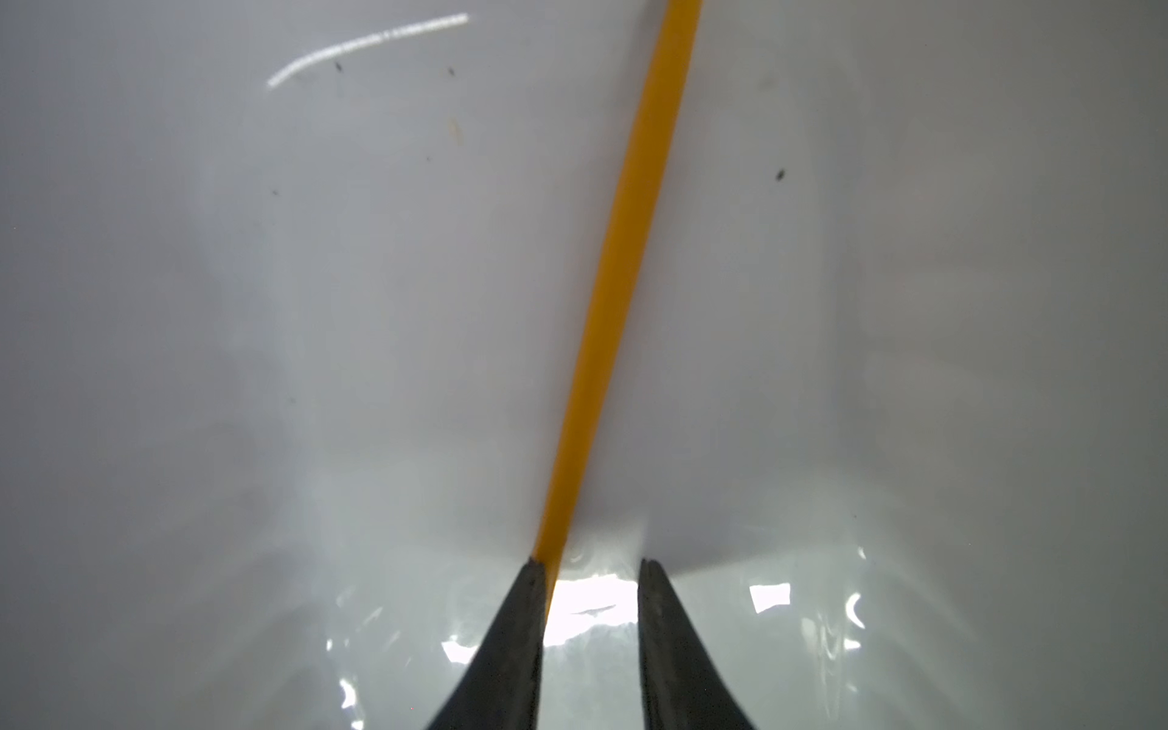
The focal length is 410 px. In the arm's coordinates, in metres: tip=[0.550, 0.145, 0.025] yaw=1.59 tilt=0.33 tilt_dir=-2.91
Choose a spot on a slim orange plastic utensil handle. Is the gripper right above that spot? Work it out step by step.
Slim orange plastic utensil handle: pixel (619, 278)
Spot straight below the gripper: (587, 570)
Offset right in the image ≈ 0.007 m
Offset up in the image ≈ 0.066 m
Image right, in the arm's axes = (cos(yaw), sin(yaw)) = (cos(1.59), sin(1.59)) = (-0.019, 1.000)
Image up, in the arm's axes = (-sin(yaw), cos(yaw)) = (-1.000, -0.019)
Move = offset right * image right + offset up * image up = 0.007 * (-0.019, 1.000) + 0.066 * (-1.000, -0.019) = (-0.066, 0.006) m
New position = tip + move = (0.550, 0.145) + (-0.066, 0.006) = (0.484, 0.151) m
Length of the move = sqrt((-0.066)^2 + 0.006^2) = 0.066 m
Lined up (within 0.02 m)? 0.066 >= 0.02, so no
